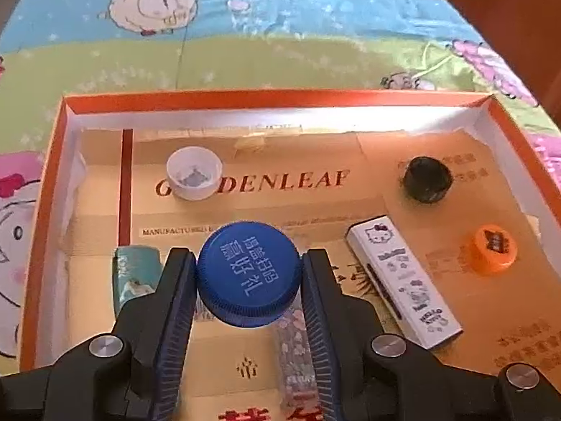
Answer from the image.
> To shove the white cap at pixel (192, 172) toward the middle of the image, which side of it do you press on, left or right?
left
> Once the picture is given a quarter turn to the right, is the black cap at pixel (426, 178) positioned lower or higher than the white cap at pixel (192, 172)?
lower
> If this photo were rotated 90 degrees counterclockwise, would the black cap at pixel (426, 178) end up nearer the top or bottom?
top
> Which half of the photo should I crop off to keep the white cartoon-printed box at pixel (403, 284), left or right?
left
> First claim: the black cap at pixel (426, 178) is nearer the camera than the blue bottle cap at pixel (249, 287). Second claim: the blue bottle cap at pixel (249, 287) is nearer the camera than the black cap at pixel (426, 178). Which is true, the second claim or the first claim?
the second claim
